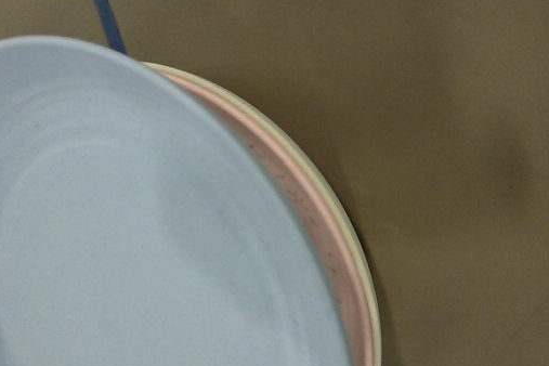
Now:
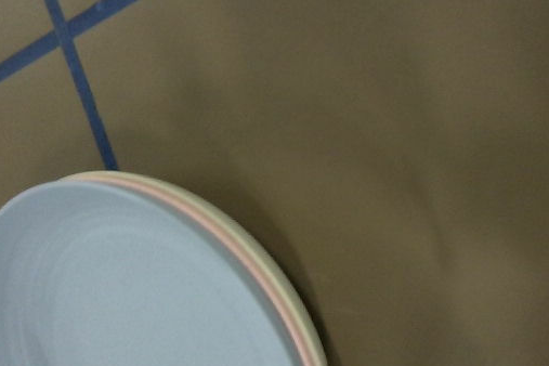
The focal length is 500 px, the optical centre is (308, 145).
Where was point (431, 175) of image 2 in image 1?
[498, 70]
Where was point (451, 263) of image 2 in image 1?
[512, 173]
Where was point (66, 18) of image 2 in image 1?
out of view
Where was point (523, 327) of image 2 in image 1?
out of view
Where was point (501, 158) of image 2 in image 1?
out of view
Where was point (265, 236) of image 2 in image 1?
[296, 144]
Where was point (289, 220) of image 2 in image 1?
[325, 125]
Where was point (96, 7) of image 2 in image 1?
out of view
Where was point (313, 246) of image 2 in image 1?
[351, 155]
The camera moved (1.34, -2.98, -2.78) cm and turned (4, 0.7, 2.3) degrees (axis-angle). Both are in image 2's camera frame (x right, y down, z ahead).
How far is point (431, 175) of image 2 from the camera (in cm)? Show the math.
Match in image 1: (498, 70)
Lens distortion: small
Corrected for the turn = (498, 70) rotated by (-4, -0.7, -2.3) degrees = (487, 98)
Shift in y = 98 − 175 = -77 px
Pixels from centre = 98 − 145 = -47 px
Depth = (focal length × move down − pixels from centre × move ahead) / shift = (500 × (-2.98) − (-47) × (-2.78)) / (-77) = (-1490 − 130.66) / (-77) = -1620.66 / (-77) = 21.0 cm
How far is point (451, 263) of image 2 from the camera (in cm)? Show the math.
Match in image 1: (512, 173)
Lens distortion: small
Corrected for the turn = (512, 173) rotated by (-4, -0.7, -2.3) degrees = (508, 200)
Shift in y = 200 − 263 = -63 px
Pixels from centre = 200 − 145 = 55 px
Depth = (focal length × move down − pixels from centre × move ahead) / shift = (500 × (-2.98) − 55 × (-2.78)) / (-63) = (-1490 − (-152.9)) / (-63) = -1337.1 / (-63) = 21.2 cm
